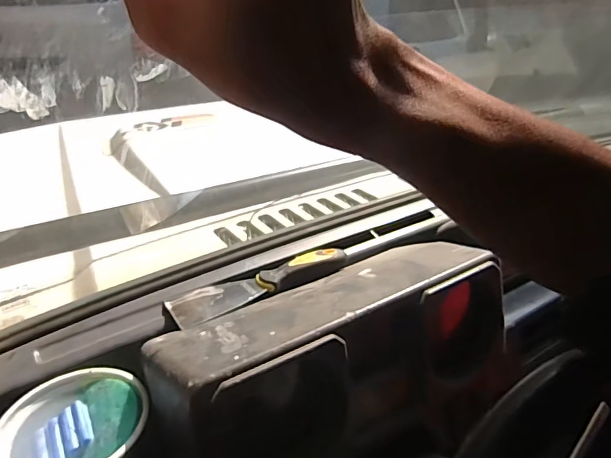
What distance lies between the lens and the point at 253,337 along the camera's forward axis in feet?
1.215

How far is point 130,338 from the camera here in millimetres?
455

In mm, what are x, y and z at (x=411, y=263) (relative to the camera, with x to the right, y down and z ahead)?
(107, 35, 483)

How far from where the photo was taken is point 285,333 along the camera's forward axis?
1.216 ft

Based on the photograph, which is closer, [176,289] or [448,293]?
[448,293]

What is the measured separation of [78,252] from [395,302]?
54.1cm

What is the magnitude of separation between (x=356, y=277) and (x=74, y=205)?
636 millimetres

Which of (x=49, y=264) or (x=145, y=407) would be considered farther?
(x=49, y=264)

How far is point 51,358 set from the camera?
1.402 feet

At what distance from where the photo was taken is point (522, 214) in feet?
0.696

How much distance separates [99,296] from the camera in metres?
0.528

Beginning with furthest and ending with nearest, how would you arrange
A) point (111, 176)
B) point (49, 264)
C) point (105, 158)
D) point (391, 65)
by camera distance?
1. point (105, 158)
2. point (111, 176)
3. point (49, 264)
4. point (391, 65)

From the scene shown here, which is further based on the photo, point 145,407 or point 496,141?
point 145,407

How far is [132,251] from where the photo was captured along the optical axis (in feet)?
2.340

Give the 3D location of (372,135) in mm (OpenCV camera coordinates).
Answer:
(25, -35, 179)

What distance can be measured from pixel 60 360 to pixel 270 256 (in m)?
0.243

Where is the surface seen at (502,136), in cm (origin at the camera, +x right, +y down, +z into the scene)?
(7.7, -3.6, 18.5)

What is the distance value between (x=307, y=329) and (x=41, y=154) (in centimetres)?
109.2

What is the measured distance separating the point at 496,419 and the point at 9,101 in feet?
0.926

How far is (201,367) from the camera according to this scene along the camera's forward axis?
33.7 centimetres

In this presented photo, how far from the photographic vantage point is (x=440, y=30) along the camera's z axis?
0.933 metres

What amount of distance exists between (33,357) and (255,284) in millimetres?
215

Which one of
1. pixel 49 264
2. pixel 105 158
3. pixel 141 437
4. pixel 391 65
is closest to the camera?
pixel 391 65
